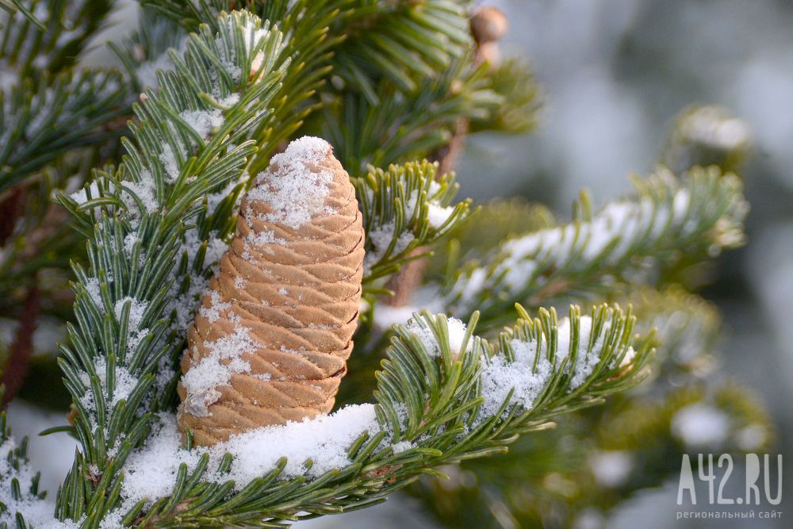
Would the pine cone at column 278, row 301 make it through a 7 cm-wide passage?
yep
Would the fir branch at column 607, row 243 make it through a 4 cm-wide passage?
yep
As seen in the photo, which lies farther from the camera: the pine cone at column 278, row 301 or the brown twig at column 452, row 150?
brown twig
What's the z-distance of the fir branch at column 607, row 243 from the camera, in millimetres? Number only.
268
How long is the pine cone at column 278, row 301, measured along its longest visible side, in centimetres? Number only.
6.3
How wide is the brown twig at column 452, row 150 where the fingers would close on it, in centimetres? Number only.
0.5
